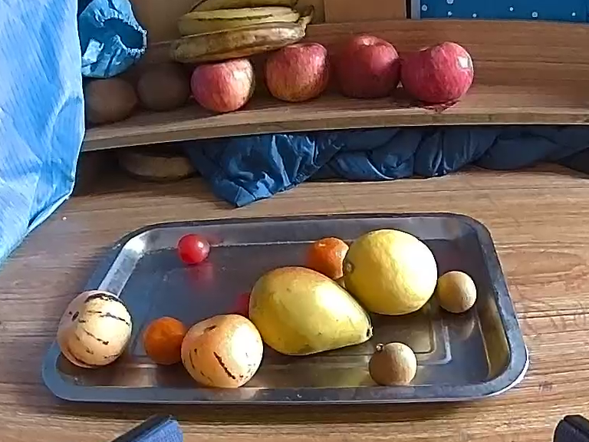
Would the lemon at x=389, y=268 have to move leftward in the picture to reach its centre?

yes

Which way would you flick the lemon, right or left from the camera's view, to shrink its gap to the small orange at x=162, y=334?

left

